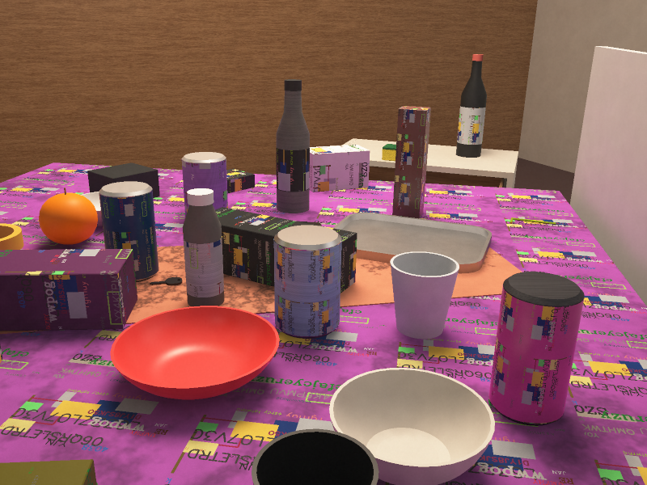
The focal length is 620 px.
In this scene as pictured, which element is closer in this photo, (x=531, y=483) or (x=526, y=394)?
(x=531, y=483)

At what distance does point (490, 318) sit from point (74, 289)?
47.6cm

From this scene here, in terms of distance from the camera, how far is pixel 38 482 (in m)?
0.427

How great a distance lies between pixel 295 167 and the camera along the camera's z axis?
1086mm

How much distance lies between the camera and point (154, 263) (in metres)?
0.823

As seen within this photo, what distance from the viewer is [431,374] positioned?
0.533 m

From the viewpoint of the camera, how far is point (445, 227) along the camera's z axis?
103.0 centimetres

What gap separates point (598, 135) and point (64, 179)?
1077 millimetres

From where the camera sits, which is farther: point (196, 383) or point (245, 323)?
point (245, 323)

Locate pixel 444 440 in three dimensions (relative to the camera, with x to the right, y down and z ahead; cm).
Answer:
(10.0, 16.3, 50.9)

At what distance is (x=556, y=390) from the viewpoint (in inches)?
20.71

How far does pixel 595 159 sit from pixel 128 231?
0.844m

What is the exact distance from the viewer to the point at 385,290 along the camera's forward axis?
80.0cm

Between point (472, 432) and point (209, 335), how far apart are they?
295mm

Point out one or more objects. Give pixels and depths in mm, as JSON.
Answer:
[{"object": "bottle", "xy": [203, 250], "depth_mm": 717}, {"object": "box", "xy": [411, 161], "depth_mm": 1068}, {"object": "bowl", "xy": [195, 351], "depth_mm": 643}]

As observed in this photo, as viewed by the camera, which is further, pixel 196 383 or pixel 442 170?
pixel 442 170

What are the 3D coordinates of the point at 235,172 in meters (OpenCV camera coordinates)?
(-0.182, -0.145, 1.280)

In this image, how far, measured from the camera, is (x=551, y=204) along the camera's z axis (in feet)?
3.933
